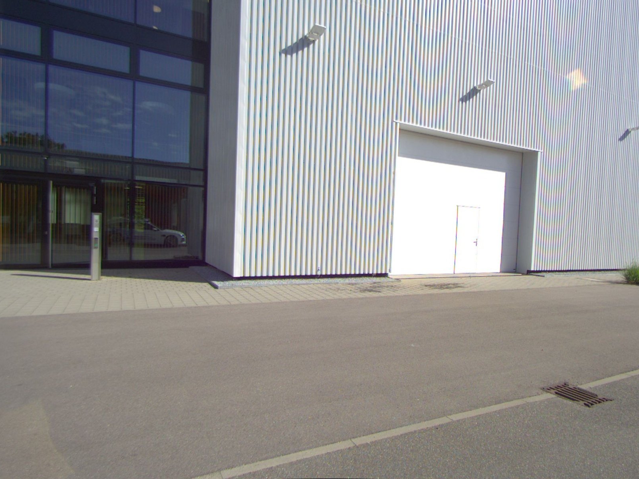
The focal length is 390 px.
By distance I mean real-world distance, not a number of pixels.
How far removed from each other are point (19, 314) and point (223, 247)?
494cm

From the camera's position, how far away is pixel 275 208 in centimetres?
983

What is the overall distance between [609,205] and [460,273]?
9.17m

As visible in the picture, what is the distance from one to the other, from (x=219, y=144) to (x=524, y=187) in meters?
11.1

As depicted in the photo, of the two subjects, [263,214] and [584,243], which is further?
[584,243]

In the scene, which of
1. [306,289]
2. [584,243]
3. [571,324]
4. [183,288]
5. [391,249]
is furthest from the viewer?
[584,243]

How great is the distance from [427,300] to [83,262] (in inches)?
375

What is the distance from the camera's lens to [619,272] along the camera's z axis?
13.2m

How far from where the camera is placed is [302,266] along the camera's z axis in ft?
33.6

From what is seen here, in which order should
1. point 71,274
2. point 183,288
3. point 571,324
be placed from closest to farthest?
point 571,324
point 183,288
point 71,274

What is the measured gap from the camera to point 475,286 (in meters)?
10.1

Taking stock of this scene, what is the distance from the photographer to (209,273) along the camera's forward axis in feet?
33.4

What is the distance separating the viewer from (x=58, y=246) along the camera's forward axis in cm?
1120

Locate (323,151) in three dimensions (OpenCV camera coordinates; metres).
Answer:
(0.10, -2.23, 10.43)

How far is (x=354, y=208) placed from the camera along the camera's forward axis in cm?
1086

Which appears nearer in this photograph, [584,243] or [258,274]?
[258,274]

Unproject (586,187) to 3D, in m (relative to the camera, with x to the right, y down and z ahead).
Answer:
(10.87, -2.03, 15.67)

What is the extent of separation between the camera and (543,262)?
14.7 m

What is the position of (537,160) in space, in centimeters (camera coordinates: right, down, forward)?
(806, -280, 1427)

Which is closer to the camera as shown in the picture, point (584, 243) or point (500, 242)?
point (500, 242)

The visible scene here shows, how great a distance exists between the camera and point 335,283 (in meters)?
9.45

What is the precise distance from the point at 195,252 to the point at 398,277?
651 cm

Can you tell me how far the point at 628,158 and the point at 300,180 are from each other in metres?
15.9
